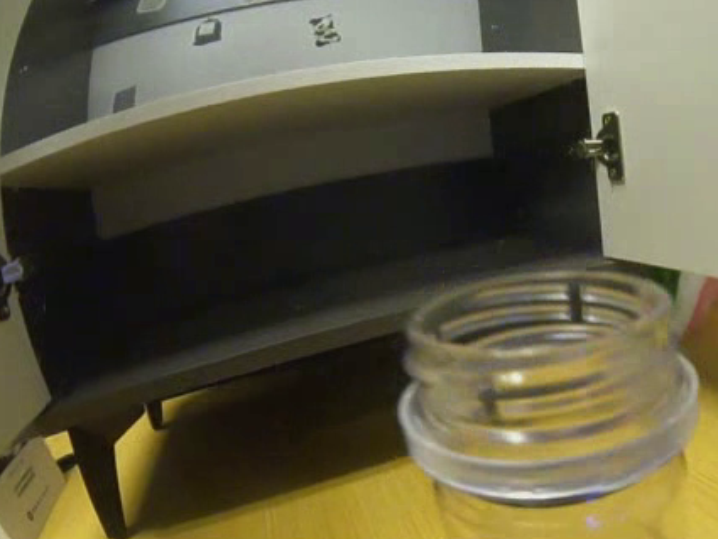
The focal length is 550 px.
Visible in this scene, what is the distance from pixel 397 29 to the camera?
0.630 meters

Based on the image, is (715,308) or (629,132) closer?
(629,132)

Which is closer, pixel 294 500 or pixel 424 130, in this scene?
pixel 294 500

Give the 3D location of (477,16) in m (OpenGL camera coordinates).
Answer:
(0.114, 0.384, -0.639)

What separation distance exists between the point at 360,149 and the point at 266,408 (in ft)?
1.132

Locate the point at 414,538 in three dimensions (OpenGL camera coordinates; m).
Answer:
(0.025, -0.202, -0.324)

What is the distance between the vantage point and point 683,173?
0.976 feet

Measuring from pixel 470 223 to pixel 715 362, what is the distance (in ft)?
1.105

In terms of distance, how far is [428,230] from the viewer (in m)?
0.634

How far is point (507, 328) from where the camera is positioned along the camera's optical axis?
3.42 inches

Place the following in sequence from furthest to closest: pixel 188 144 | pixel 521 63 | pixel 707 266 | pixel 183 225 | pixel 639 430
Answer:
pixel 183 225 > pixel 188 144 > pixel 521 63 > pixel 707 266 > pixel 639 430

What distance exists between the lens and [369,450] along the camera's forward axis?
46.0 cm

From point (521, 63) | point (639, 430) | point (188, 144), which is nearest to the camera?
point (639, 430)

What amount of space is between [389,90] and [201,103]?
0.510 ft

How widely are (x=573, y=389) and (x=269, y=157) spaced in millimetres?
576

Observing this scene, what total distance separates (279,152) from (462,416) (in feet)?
1.863

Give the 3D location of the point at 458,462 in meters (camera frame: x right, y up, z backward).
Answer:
(0.013, -0.030, -0.070)

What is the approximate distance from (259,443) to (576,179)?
0.419 m

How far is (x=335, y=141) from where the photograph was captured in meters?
0.608

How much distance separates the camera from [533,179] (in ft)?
1.735

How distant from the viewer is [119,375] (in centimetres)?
39.3

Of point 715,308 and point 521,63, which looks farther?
point 715,308

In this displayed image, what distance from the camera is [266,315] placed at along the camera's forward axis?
0.475 metres
